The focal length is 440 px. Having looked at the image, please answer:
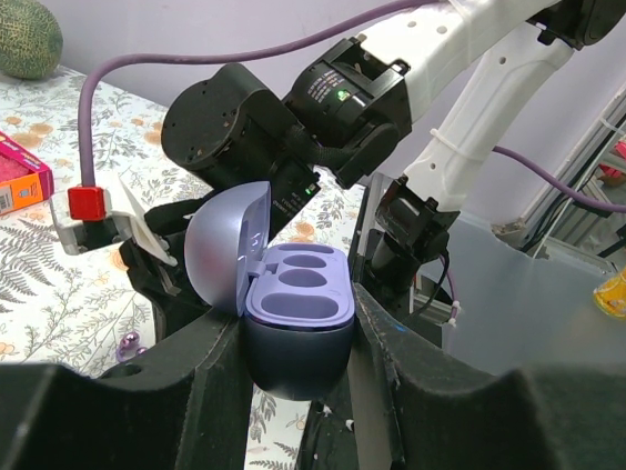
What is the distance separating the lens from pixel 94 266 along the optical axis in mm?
458

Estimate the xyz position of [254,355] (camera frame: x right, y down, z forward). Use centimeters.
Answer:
(-1.4, 2.8, 10.2)

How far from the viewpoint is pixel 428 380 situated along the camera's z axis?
66mm

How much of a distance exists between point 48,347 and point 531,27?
1.685 feet

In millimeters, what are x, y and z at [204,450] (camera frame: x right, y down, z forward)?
(-19, 37, 74)

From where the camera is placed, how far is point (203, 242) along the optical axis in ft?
0.328

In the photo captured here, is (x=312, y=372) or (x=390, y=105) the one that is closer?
(x=312, y=372)

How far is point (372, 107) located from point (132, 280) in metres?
0.202

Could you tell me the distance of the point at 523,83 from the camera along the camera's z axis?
1.353 ft

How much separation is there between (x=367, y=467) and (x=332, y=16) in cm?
71.0

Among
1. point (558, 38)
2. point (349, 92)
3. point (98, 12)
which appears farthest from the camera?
point (98, 12)

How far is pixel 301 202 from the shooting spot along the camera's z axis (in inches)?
12.44

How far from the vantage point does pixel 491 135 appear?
0.445 meters

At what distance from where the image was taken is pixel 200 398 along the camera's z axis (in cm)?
7.1

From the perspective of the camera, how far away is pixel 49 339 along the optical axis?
0.379m

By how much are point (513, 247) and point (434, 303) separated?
11.70 inches

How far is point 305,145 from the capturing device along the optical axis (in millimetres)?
285

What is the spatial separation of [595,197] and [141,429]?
1201 millimetres

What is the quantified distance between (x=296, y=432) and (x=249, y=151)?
10.31 inches

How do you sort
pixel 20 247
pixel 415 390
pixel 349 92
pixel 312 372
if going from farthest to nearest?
pixel 20 247 > pixel 349 92 > pixel 312 372 > pixel 415 390

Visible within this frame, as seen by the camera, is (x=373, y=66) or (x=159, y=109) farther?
(x=159, y=109)

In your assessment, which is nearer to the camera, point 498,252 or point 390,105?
point 390,105

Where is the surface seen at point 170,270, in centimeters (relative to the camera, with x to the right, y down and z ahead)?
(-9.6, 2.4, 29.2)
